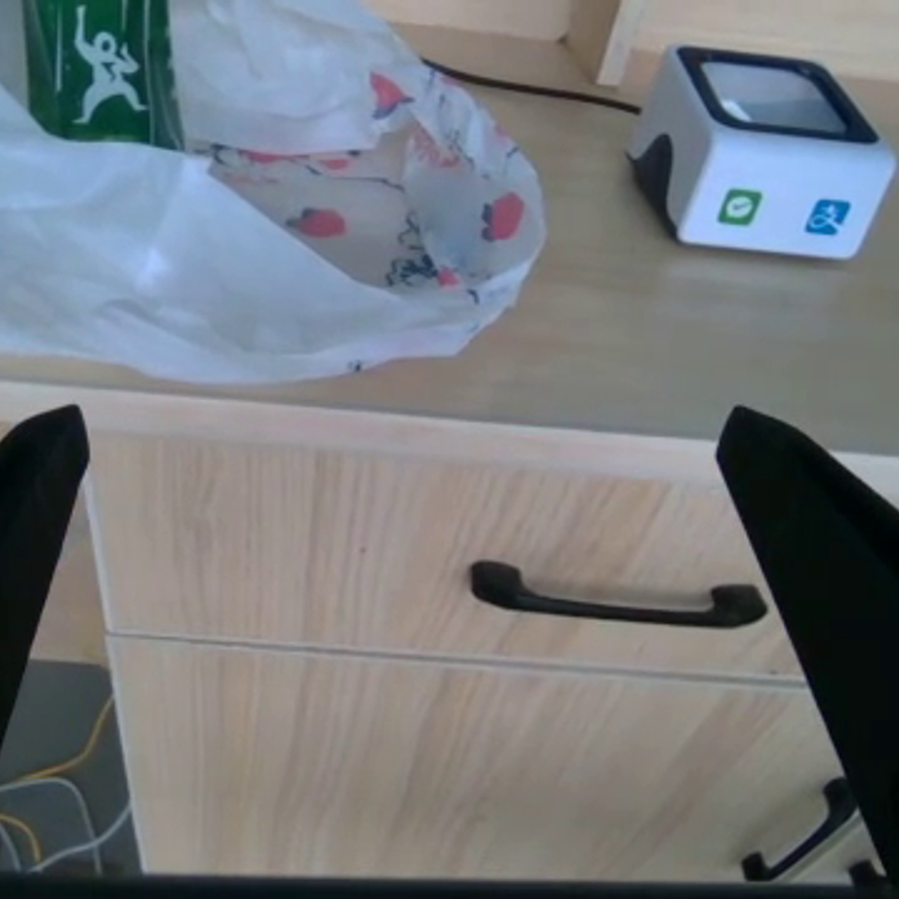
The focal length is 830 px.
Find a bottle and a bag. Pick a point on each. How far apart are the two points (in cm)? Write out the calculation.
Bottle: pixel (103, 96), depth ≈ 33.4 cm
Bag: pixel (303, 250), depth ≈ 21.7 cm
Gap across the image ≈ 12.9 cm
Depth gap = 33.4 - 21.7 = 11.7 cm
Total distance = sqrt(gap across the image^2 + depth gap^2) = sqrt(12.9^2 + 11.7^2) = 17.4 cm
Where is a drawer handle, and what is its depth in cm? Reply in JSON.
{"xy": [735, 610], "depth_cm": 34.8}
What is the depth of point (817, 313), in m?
0.376
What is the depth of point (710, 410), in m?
0.311
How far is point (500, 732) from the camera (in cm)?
43.2
